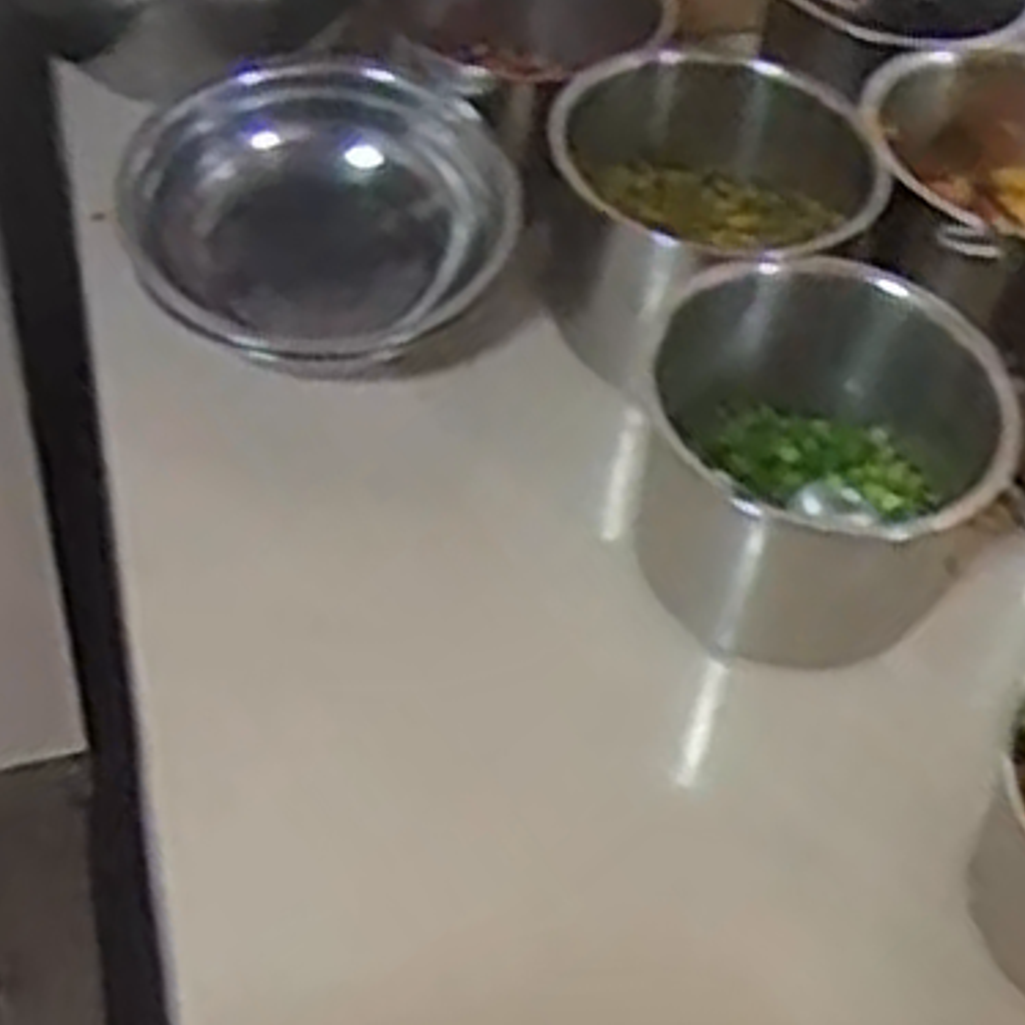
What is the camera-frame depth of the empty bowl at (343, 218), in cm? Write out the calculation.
Opposite edges: (113, 210), (524, 210)
Physical span across the view ≈ 21.5 cm
Span in the image = 524 - 113 = 411 px
Focal length ≈ 1850 px
Depth = focal length * physical span / span in the image = 1850 * 21.5 / 411 = 96.8 cm
